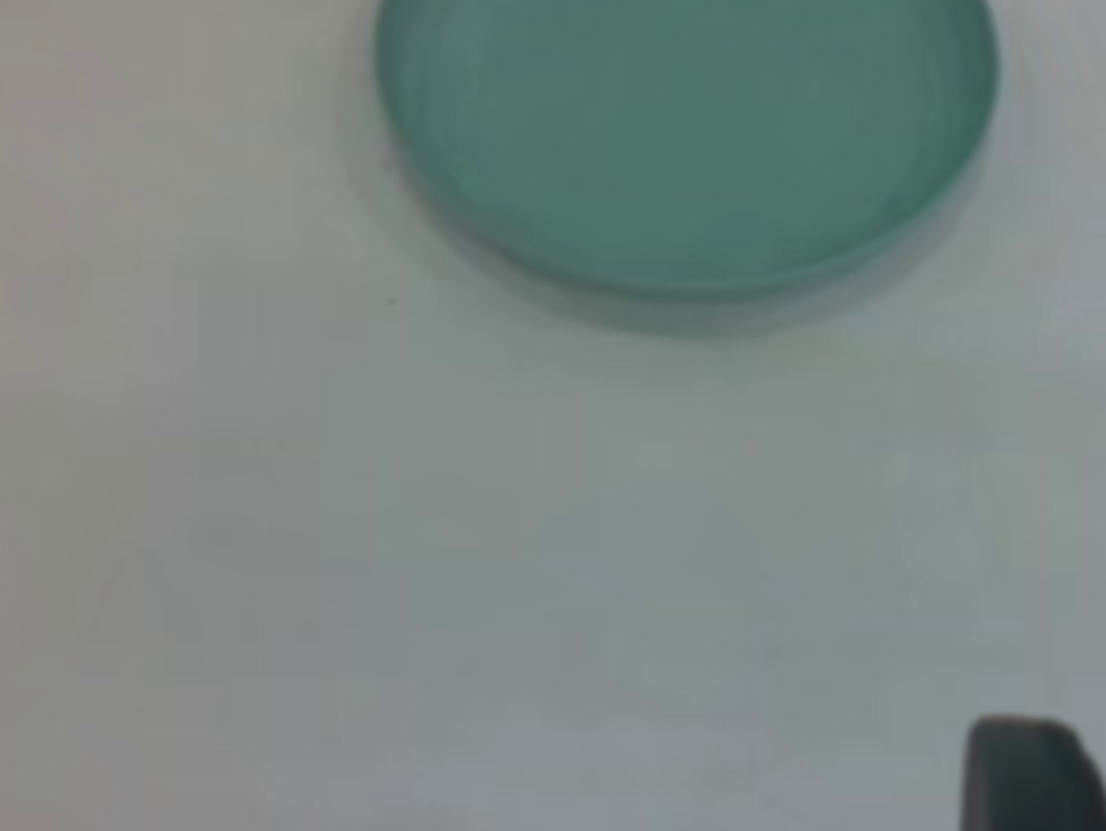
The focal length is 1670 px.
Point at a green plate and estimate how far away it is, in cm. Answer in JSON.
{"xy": [689, 50], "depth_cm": 56.3}
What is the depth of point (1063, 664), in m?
0.46
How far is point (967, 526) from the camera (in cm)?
48.1
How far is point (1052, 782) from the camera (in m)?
0.11
